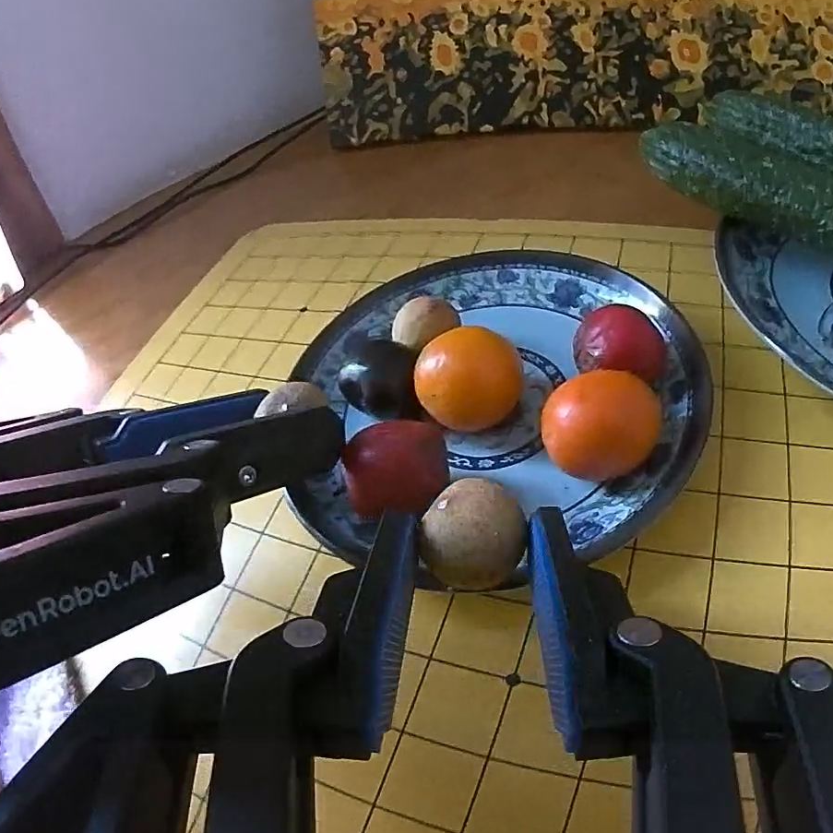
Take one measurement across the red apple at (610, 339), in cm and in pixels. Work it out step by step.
True span ≈ 2.9 cm
Edges: (575, 333), (666, 349)
Apparent span = sqrt((666 - 575)^2 + (349 - 333)^2) = 92 px
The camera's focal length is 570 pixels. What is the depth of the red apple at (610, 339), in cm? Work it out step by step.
Distance from the camera = focal length * true span / apparent span = 570 * 2.9 / 92 = 18.0 cm
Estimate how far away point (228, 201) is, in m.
0.397
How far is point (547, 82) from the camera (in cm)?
35.4
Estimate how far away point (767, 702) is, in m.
0.064
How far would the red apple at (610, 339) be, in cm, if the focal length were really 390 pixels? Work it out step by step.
Distance from the camera = focal length * true span / apparent span = 390 * 2.9 / 92 = 12.3 cm
